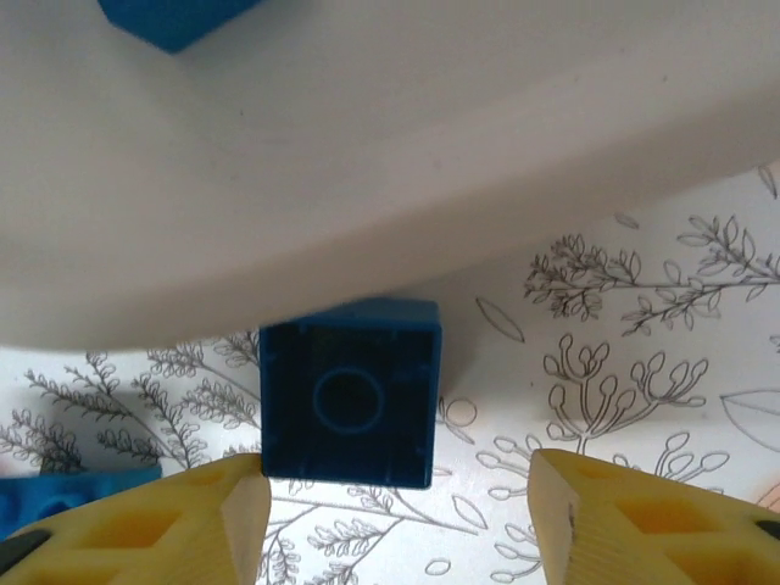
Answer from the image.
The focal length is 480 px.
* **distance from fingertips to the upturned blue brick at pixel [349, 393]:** 19 millimetres.
